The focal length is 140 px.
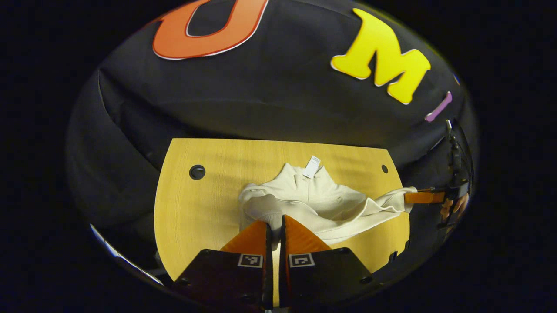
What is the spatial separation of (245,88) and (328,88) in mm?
277

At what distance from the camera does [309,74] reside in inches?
13.61

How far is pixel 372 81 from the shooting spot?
13.22 inches

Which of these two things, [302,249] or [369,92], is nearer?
[302,249]

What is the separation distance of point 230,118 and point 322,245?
20.29 inches

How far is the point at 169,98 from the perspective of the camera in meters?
0.340

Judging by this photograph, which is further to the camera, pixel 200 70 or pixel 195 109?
pixel 195 109

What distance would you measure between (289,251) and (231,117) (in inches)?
19.86

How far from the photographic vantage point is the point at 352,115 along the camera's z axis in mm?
483

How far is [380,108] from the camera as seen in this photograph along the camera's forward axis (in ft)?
1.402

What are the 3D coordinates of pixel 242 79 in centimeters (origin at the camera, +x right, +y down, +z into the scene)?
(-10.5, -27.5, 34.5)

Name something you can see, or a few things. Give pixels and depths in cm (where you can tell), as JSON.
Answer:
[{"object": "wooden table", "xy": [195, 204]}, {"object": "cream garment", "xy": [318, 195], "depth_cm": 40.7}]

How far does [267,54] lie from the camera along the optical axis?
0.907 ft

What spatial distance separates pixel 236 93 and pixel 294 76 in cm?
19.1

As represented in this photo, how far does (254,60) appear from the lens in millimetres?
291

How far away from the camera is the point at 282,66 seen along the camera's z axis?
1.039ft

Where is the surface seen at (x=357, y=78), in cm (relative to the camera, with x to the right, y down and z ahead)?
(27.3, -31.7, 34.2)
